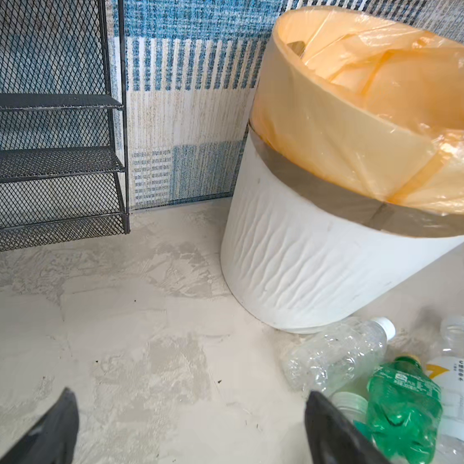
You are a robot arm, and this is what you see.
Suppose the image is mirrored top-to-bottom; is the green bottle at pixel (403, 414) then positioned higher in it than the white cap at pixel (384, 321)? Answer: yes
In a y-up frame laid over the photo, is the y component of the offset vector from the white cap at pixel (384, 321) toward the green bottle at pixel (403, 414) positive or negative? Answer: negative
